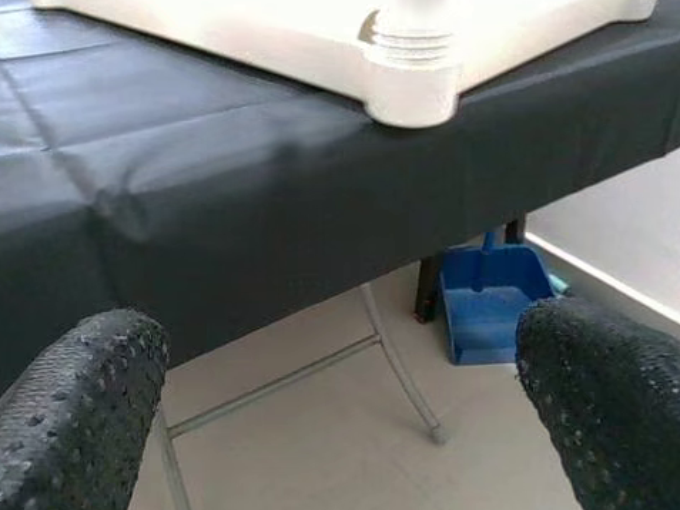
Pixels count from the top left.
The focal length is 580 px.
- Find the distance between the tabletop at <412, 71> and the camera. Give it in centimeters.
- 31.1 cm.
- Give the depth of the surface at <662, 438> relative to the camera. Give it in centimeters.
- 6.8 cm.
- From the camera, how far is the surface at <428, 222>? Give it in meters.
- 0.361 m.
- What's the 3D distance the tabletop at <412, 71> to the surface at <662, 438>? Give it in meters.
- 0.270 m.
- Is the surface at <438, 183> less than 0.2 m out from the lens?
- No.
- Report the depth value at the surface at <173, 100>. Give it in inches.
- 13.6 in.
